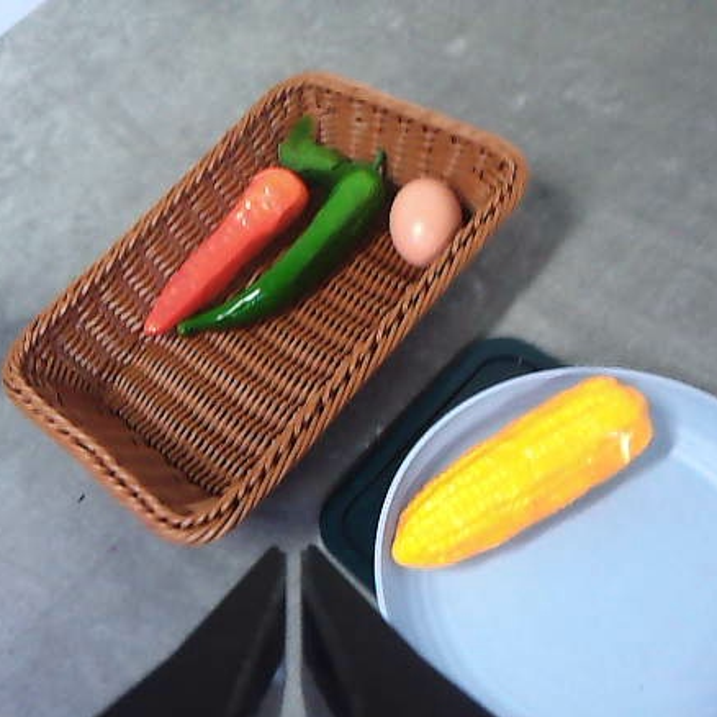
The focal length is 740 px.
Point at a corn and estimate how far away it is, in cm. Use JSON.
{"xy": [523, 468], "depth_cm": 33.5}
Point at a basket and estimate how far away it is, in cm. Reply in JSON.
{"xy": [130, 475], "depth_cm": 37.8}
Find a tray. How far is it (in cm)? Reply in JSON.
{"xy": [403, 446], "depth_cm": 40.7}
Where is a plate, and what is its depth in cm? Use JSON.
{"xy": [670, 655], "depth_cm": 32.3}
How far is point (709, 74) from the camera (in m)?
0.484
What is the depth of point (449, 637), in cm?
34.8
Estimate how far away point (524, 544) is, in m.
0.361
